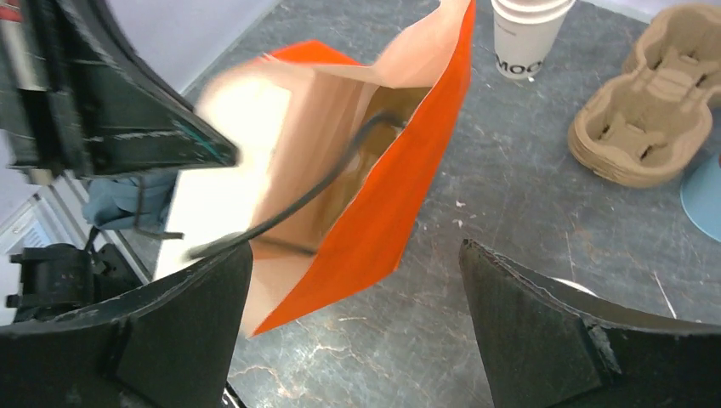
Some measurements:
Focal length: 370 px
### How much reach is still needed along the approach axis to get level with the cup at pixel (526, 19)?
I'd say 0.322 m.

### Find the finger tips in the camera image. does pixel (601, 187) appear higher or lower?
In the camera image, pixel (601, 187) appears higher than the finger tips.

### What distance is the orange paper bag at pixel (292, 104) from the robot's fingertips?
Something like 0.118 m.

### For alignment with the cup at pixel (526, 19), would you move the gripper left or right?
The cup at pixel (526, 19)? right.

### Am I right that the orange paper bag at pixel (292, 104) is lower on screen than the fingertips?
No.

